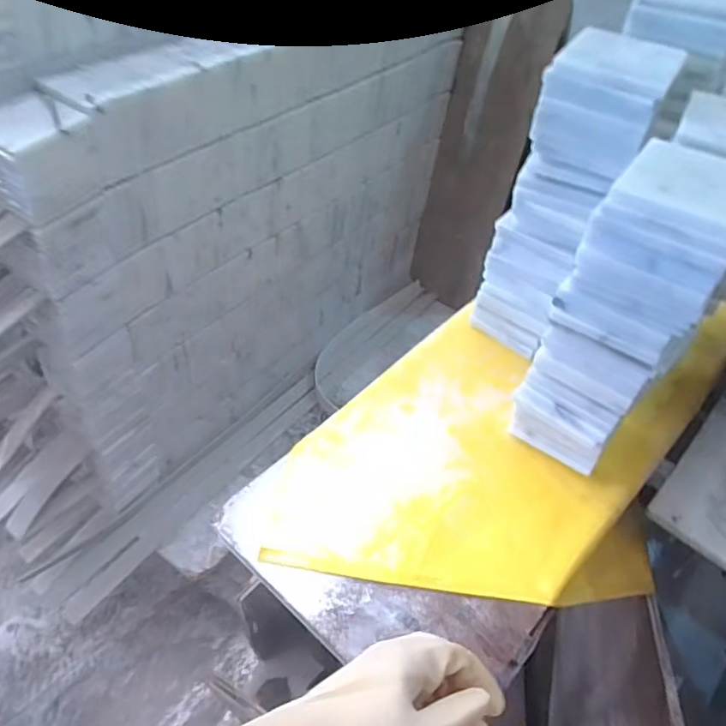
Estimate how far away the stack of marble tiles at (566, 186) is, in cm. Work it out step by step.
Edge pixels: (632, 37), (480, 331)
Real size ≈ 37.5 cm
Apparent size = sqrt((632 - 480)^2 + (331 - 37)^2) = 331 px
Focal length ≈ 560 px
Depth = focal length * real size / apparent size = 560 * 37.5 / 331 = 63.4 cm
